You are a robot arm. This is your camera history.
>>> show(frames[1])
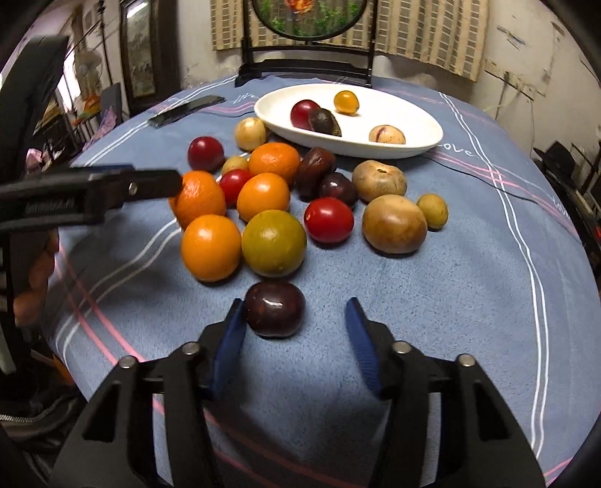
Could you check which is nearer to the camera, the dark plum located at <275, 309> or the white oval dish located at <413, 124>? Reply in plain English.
Of the dark plum located at <275, 309> and the white oval dish located at <413, 124>, the lower depth value goes to the dark plum.
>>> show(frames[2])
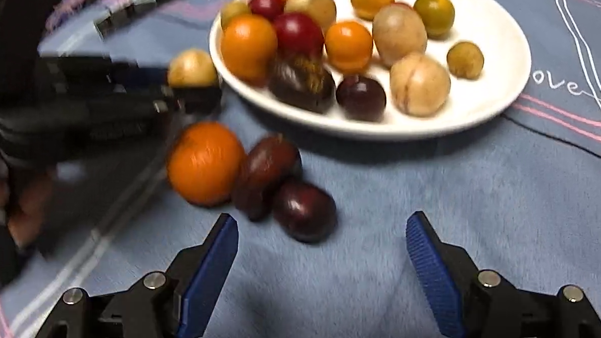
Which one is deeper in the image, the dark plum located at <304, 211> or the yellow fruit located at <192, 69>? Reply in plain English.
Comparing the yellow fruit located at <192, 69> with the dark plum located at <304, 211>, the object at greater depth is the yellow fruit.
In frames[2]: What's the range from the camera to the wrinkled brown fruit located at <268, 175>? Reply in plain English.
The distance from the camera to the wrinkled brown fruit located at <268, 175> is 13.6 centimetres.
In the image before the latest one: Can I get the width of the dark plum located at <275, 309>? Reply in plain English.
Side to side, the width of the dark plum located at <275, 309> is about 2.9 centimetres.
